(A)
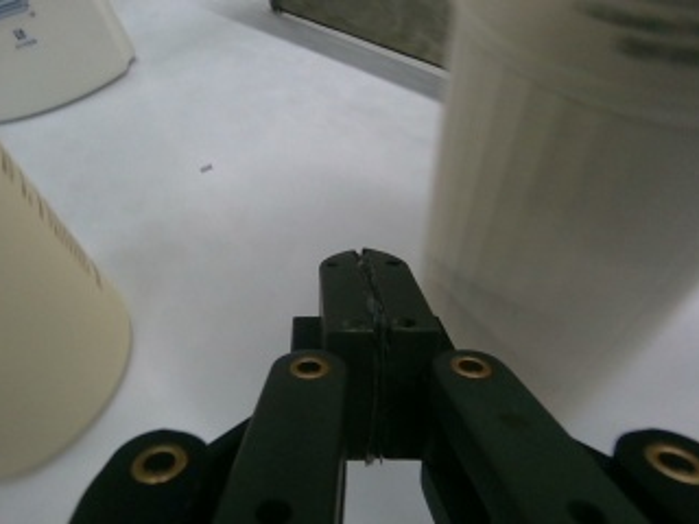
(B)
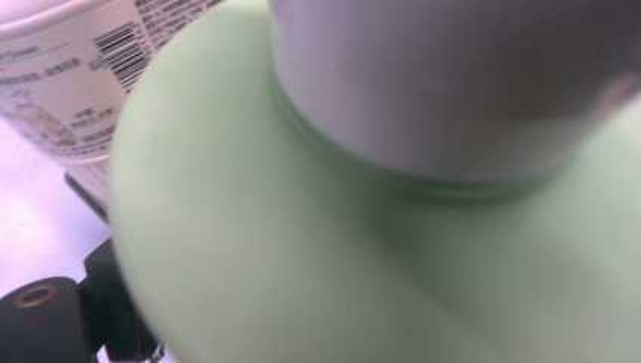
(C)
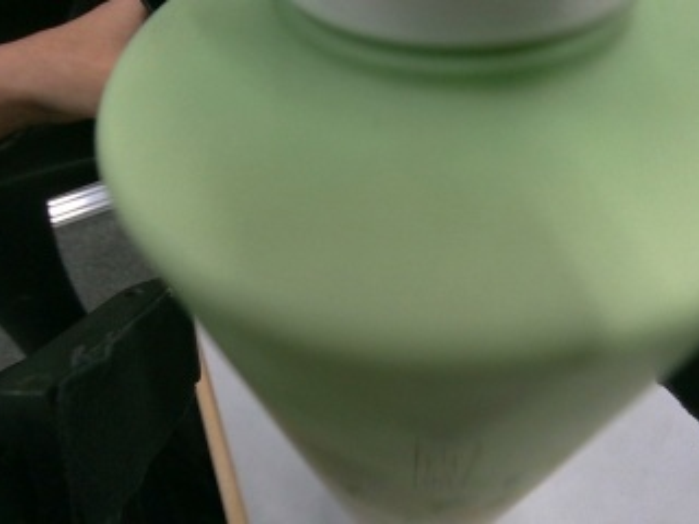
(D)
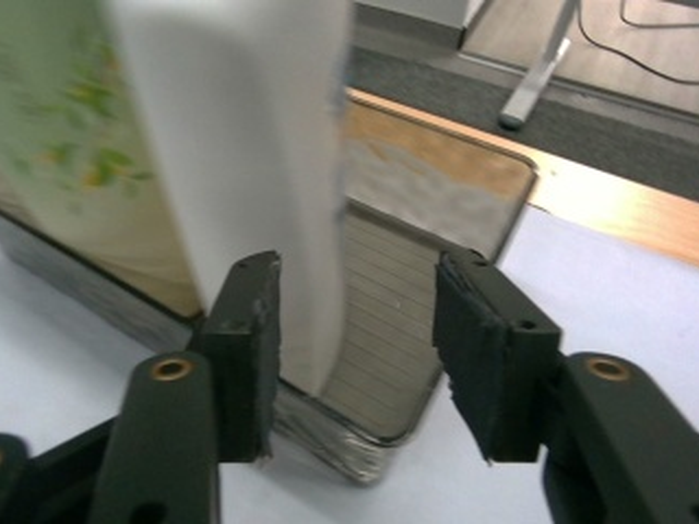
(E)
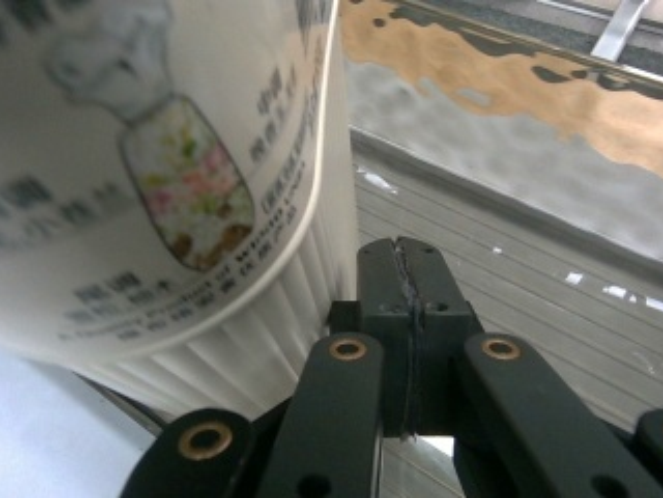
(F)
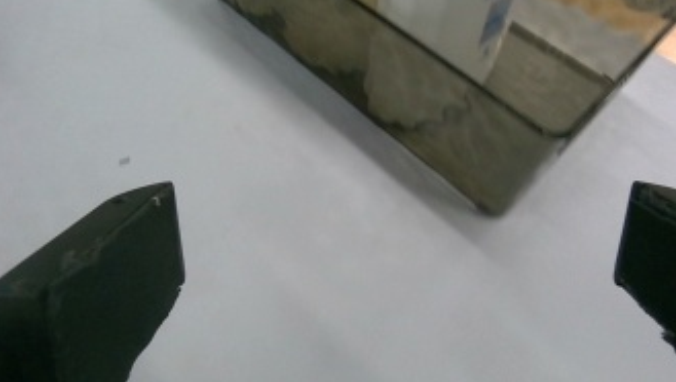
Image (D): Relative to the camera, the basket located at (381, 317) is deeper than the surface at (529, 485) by 1.9 in.
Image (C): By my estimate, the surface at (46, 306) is 17.8 in from the camera.
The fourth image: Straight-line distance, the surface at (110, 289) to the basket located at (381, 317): 5.4 in.
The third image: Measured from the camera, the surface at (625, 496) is 7.1 in away.
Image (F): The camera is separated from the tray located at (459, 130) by 8.3 in.
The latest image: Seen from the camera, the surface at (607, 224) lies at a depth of 9.4 in.
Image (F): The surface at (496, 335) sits 8.3 in from the camera.
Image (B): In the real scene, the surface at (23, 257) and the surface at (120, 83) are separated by 7.7 in, point to point.
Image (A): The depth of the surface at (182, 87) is 10.2 in.
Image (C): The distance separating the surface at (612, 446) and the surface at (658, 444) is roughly 0.8 in.
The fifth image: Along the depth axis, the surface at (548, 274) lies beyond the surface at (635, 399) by 1.1 in.
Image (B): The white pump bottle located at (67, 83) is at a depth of 3.8 in.
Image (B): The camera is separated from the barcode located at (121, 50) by 4.0 in.
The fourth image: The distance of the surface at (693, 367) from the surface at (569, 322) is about 2.4 in.
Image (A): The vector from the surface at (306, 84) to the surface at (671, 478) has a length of 9.4 in.
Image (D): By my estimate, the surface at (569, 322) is 10.4 in from the camera.
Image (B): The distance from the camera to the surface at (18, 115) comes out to 3.9 in.
